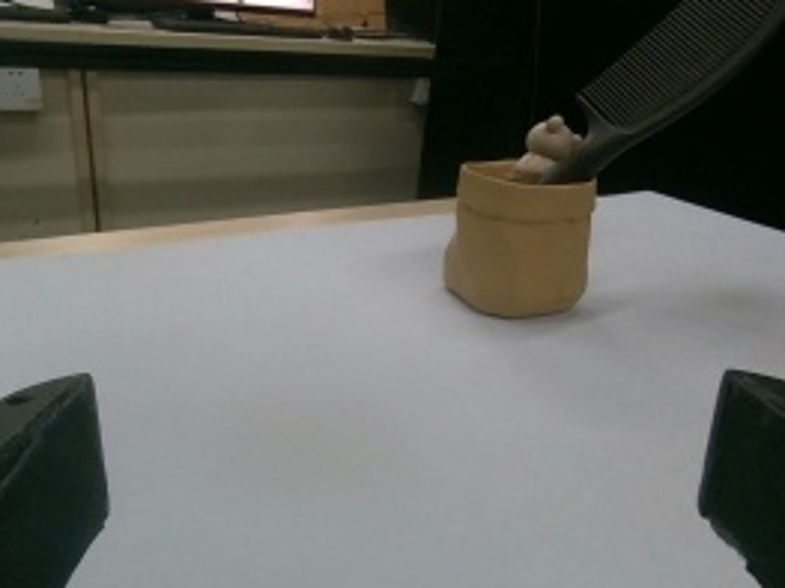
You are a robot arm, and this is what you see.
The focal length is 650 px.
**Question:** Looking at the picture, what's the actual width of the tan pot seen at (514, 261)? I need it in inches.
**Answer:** 2.9 in

